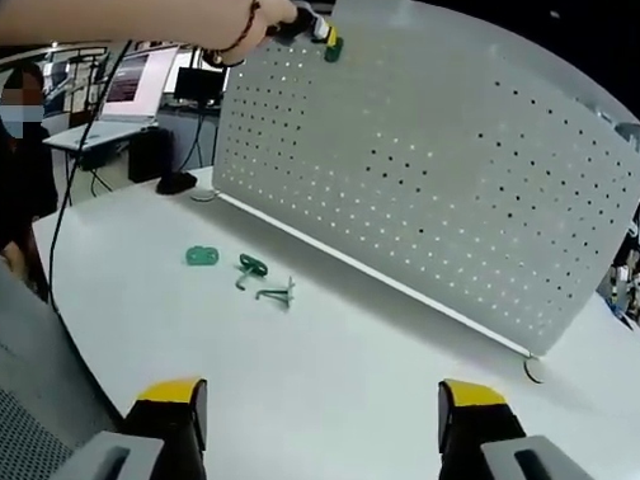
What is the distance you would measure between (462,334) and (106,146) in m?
0.80

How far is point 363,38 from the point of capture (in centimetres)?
30.0

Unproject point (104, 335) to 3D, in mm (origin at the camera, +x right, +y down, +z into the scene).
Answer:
(-221, 93, 195)

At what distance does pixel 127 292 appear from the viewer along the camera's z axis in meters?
0.25

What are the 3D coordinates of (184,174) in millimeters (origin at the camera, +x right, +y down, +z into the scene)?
(-314, -157, 557)

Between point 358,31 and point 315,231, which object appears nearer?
point 358,31

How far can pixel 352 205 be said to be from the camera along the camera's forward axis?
1.302 ft

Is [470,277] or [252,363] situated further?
[470,277]

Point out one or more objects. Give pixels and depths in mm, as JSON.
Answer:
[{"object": "white table", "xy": [380, 365], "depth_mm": 263}]

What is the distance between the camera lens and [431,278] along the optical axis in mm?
370

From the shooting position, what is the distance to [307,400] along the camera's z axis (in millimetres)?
210

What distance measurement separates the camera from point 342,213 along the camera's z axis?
410 mm

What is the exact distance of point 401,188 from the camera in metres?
0.35

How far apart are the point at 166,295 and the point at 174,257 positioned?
0.256ft

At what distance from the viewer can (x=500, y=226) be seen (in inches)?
11.66

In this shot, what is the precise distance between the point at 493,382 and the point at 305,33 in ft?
1.59

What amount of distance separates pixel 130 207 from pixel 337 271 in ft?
1.33

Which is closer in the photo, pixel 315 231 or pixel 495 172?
pixel 495 172
